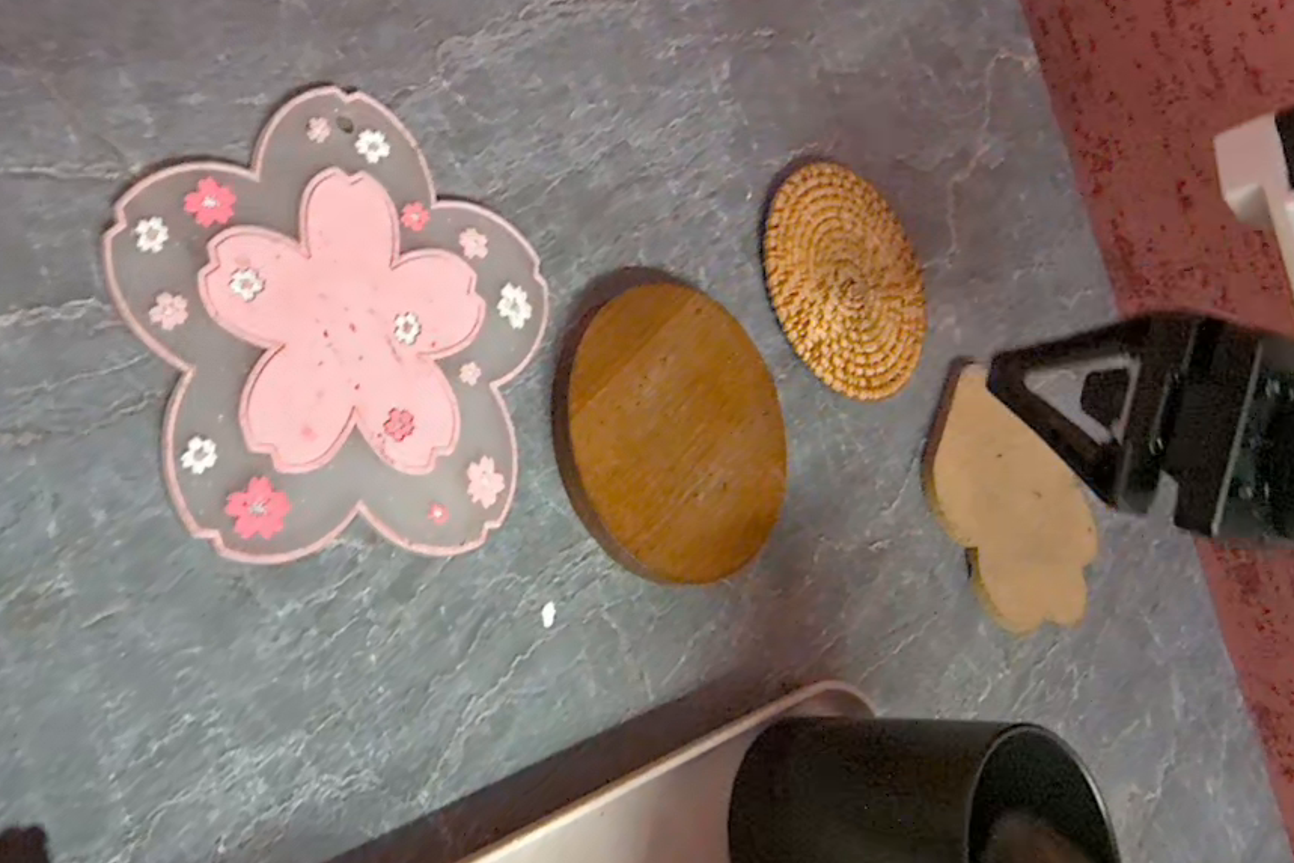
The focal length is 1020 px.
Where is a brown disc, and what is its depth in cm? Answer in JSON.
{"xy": [672, 431], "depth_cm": 38.9}
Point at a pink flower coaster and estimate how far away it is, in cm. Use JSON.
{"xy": [341, 304], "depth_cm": 33.9}
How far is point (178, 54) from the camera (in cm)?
33.3
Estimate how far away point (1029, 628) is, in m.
0.484
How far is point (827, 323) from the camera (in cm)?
46.4
